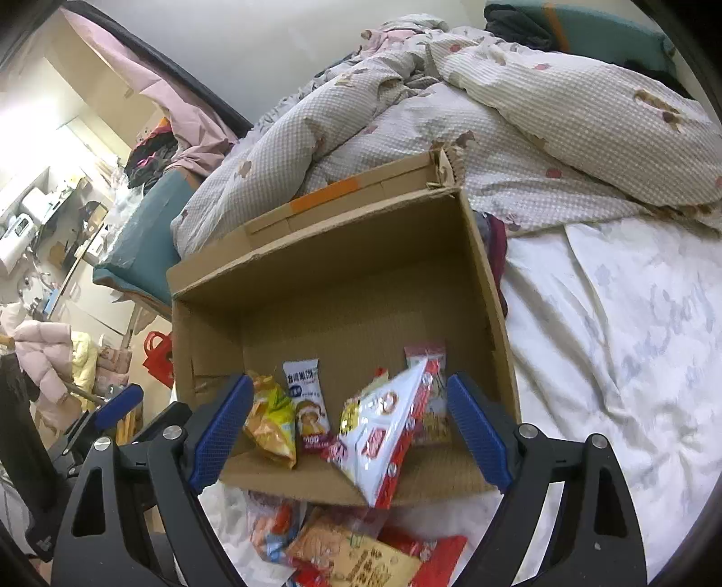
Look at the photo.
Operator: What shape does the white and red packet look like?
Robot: Roughly triangular
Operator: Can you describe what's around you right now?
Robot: I'm looking down at a bed with a white sheet and a rumpled, patterned quilt, where a cardboard box holds a few colourful packets. More packets lie on the bed just in front of the box. Off to the left, there are clothes, a red bag and a cluttered work surface.
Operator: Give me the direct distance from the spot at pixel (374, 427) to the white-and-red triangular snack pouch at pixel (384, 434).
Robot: 1.1 centimeters.
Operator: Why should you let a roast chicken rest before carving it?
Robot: Resting helps the meat hold on to its juices, so it stays moist when it's cut.
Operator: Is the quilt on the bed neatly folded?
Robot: No, it's rumpled and heaped up towards the far side of the bed.
